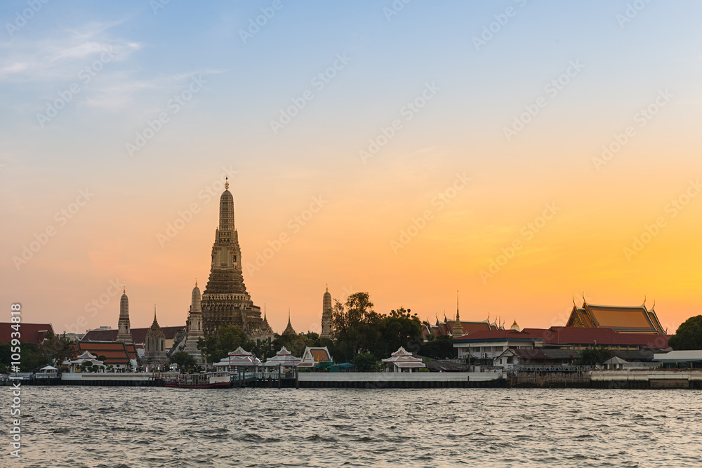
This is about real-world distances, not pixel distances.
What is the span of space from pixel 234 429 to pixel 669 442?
865 inches

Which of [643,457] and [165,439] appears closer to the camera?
[643,457]

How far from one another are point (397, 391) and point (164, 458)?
4617 centimetres

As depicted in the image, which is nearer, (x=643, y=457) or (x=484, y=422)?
(x=643, y=457)

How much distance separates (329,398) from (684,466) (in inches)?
1550

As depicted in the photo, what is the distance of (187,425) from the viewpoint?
47.6 m

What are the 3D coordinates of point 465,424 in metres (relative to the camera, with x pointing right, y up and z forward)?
(6.28, -10.52, 46.12)

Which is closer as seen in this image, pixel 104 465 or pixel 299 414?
pixel 104 465

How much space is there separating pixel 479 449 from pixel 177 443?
14.2 m

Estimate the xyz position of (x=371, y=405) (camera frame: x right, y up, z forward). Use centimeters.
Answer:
(148, -1231, 5994)

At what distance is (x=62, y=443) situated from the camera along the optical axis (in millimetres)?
39531

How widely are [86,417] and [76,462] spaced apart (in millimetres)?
19851

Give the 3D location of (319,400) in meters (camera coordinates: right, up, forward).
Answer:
(-2.46, -13.15, 65.94)

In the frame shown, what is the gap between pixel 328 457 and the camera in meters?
35.0

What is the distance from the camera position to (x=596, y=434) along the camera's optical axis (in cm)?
4144

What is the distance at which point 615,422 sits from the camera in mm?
46406

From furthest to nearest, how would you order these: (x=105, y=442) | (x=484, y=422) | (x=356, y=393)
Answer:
(x=356, y=393), (x=484, y=422), (x=105, y=442)

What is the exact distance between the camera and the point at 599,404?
194 feet

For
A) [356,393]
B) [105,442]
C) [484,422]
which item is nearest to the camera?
[105,442]

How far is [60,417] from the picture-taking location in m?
53.2

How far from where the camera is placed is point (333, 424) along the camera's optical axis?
46.7 m

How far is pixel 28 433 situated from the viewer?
43.3 m

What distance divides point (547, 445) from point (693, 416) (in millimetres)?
15629
